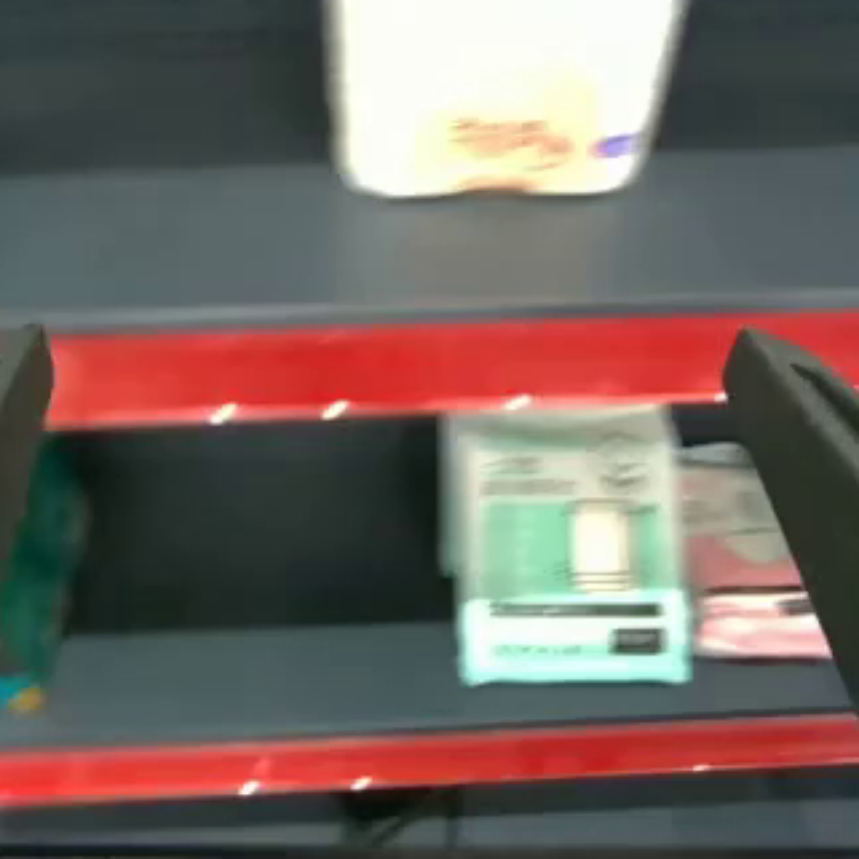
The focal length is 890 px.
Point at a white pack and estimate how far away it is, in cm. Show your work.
Location: (512, 36)
Edges: (327, 46), (675, 46)
Span in the image = 675 - 327 = 348 px
Actual span ≈ 16.2 cm
Depth = focal length * actual span / span in the image = 890 * 16.2 / 348 = 41.4 cm
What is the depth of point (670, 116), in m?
0.524
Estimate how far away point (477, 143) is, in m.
0.431
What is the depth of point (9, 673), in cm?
65.3
